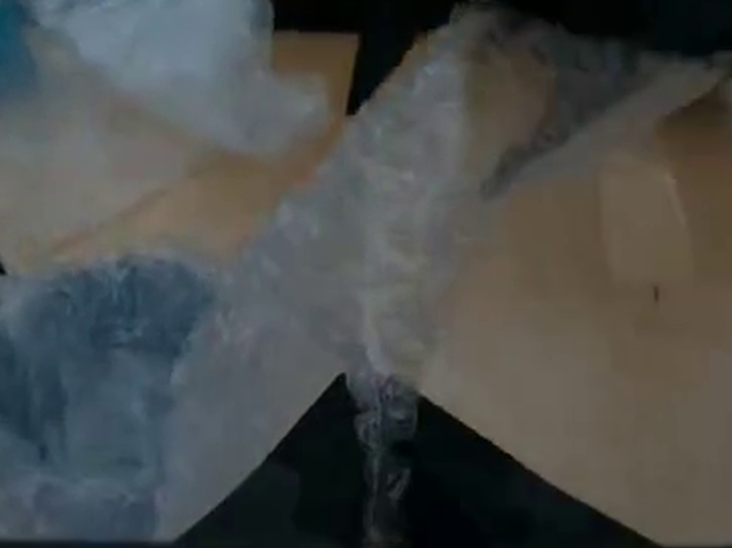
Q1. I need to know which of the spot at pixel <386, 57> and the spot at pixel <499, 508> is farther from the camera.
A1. The spot at pixel <386, 57>.

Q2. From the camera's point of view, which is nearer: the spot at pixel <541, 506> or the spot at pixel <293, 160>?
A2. The spot at pixel <541, 506>.

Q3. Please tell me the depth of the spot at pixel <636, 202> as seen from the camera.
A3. 15.2 inches.

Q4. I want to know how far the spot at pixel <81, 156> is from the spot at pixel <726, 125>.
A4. 16.5 inches.

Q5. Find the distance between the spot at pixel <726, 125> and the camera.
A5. 17.2 inches.

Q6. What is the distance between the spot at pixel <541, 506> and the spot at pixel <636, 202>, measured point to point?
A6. 13.9 inches.

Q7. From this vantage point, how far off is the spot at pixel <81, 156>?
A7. 16.7 inches.

